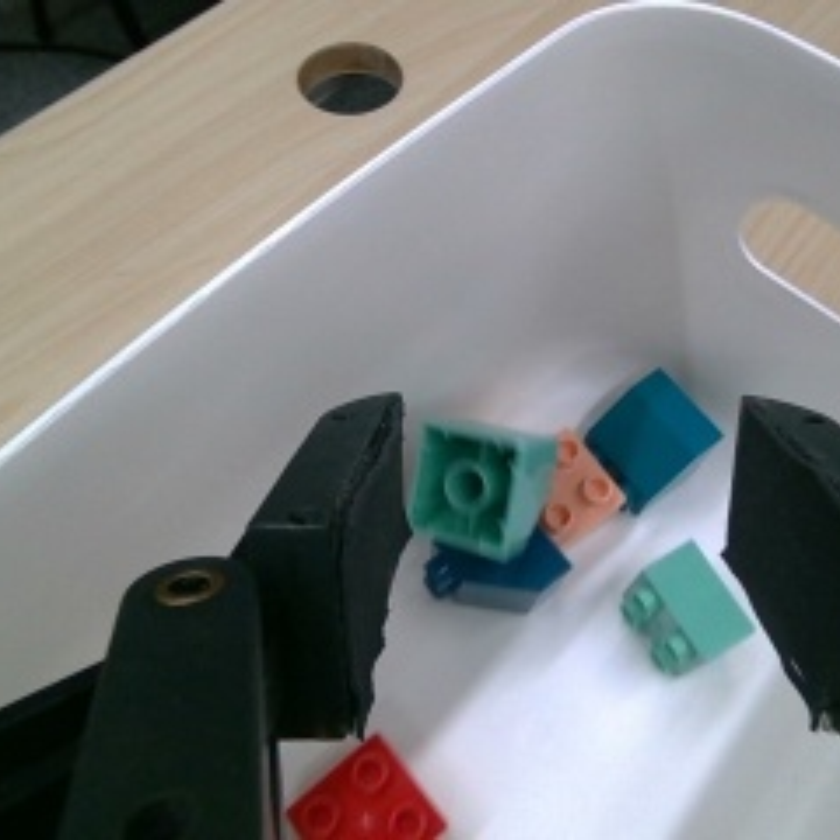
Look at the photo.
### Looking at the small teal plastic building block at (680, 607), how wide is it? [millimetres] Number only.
27

